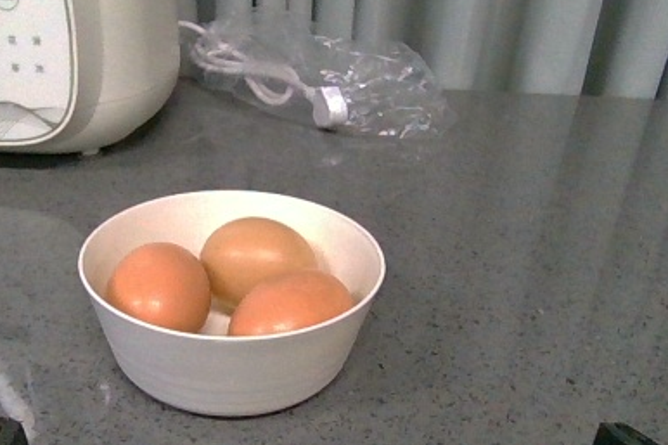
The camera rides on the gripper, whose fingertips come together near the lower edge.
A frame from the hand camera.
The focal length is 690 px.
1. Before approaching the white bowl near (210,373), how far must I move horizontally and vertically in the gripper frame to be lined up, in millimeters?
19 left; 73 down
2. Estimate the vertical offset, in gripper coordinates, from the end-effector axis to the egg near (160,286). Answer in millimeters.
63 down
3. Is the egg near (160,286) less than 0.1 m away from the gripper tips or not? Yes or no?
no
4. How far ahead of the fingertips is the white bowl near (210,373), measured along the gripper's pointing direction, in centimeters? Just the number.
11.2
